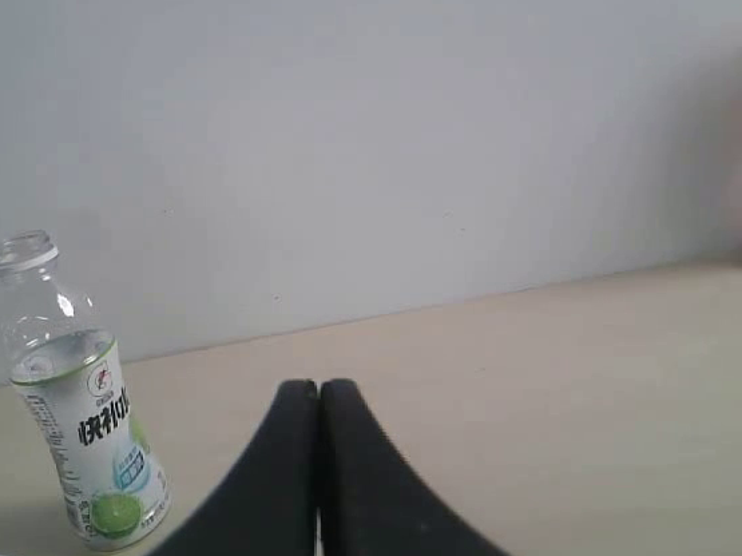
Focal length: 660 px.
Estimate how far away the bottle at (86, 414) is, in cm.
45.8
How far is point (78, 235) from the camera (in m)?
0.72
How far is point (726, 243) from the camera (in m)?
0.69
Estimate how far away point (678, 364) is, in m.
0.53
